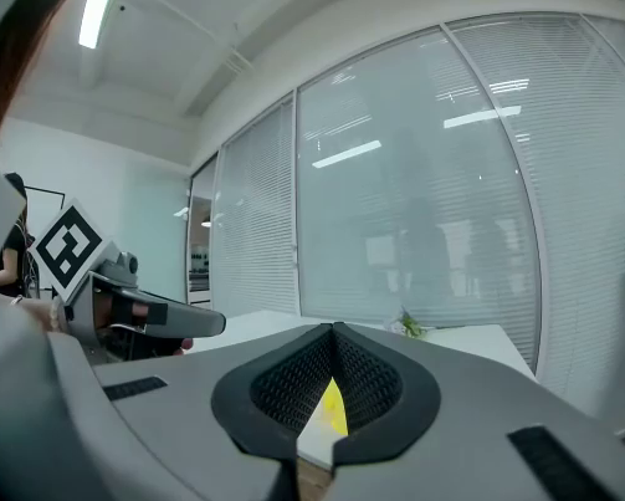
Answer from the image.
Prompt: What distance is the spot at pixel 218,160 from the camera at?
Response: about 1.70 meters

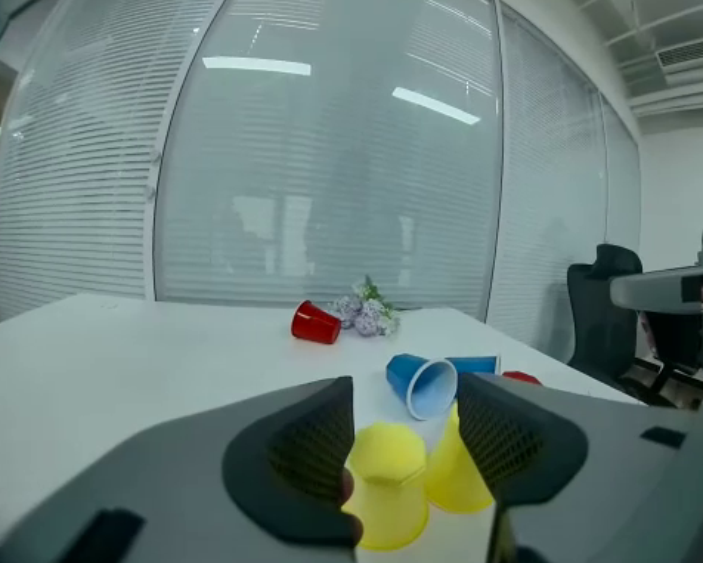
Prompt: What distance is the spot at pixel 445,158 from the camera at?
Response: about 0.61 meters

